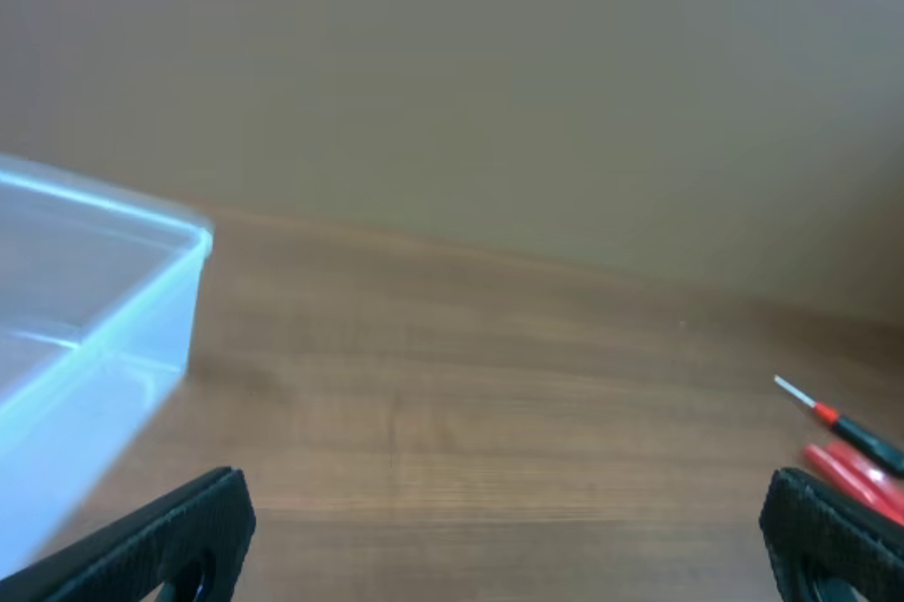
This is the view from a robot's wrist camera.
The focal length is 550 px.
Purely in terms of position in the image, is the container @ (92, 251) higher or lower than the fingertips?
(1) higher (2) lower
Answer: (1) higher
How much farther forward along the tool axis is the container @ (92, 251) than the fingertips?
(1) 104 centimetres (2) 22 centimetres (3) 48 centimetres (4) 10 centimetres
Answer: (2) 22 centimetres
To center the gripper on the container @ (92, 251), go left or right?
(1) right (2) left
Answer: (2) left
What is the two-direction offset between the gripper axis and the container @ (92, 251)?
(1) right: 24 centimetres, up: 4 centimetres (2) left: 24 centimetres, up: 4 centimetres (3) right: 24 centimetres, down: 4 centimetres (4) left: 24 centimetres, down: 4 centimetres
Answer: (4) left: 24 centimetres, down: 4 centimetres
